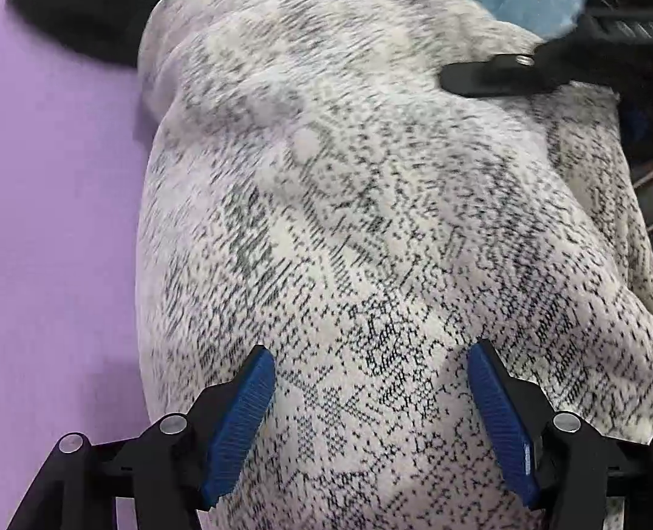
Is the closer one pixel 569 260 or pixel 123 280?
pixel 569 260

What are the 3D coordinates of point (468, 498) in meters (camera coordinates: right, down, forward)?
(0.038, 0.066, 0.084)

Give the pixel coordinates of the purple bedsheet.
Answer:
(12, 232)

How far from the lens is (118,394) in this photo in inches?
8.09

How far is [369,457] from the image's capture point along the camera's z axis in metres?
0.10

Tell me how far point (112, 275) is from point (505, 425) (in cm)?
25.9

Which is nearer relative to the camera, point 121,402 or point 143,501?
point 143,501

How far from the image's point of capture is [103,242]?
245mm

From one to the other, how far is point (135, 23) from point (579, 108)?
1.287 ft

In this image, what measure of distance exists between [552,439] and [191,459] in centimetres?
8.1

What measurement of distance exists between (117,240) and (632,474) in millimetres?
310

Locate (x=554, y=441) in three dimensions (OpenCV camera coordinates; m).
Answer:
(0.049, 0.040, 0.065)

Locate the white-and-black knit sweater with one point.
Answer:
(375, 232)

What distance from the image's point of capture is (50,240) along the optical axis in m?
0.22

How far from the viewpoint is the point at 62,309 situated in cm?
20.9

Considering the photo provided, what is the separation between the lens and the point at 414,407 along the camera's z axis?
0.10 metres

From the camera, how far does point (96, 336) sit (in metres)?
0.21

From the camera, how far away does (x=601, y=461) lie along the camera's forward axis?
0.179 ft

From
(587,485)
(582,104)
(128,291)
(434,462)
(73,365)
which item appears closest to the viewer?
(587,485)
